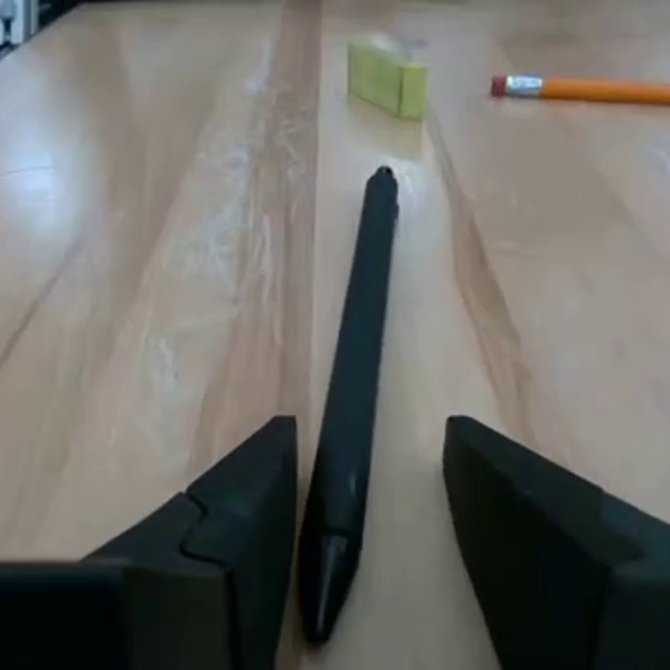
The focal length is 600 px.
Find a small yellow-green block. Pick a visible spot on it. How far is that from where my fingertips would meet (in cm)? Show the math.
Where the fingertips would meet: at (372, 441), depth ≈ 10.9 cm
Small yellow-green block: at (388, 80), depth ≈ 24.1 cm
Forward = object depth − fingertip depth = 24.1 − 10.9 = 13.2 cm
Right of the fingertips ≈ 1.9 cm
Down from the fingertips ≈ -12.2 cm
Straight-line distance = √(forward² + right² + down²) = √(13.2² + 1.9² + (-12.2)²) = 18.1 cm
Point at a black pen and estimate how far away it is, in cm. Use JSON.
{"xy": [334, 520], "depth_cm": 9.0}
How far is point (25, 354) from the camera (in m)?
0.140
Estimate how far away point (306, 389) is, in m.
0.121
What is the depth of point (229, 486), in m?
0.075
